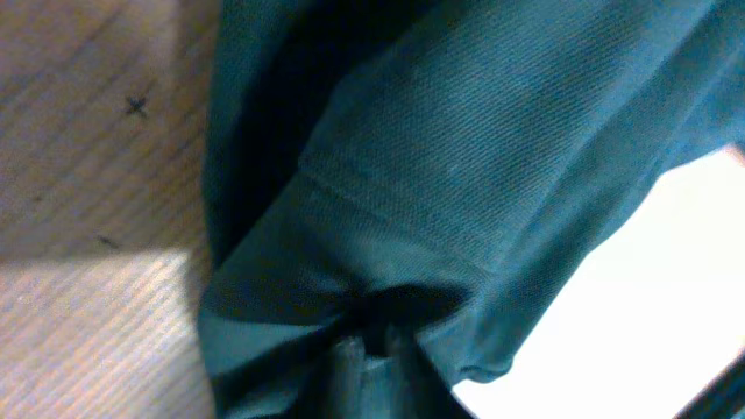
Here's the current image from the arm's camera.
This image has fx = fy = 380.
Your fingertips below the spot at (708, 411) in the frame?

No.

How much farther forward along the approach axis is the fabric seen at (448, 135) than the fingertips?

0.7 cm.

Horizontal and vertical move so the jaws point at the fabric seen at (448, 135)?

1.6 cm right and 5.1 cm up.

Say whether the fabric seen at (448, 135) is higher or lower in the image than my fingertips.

Higher.

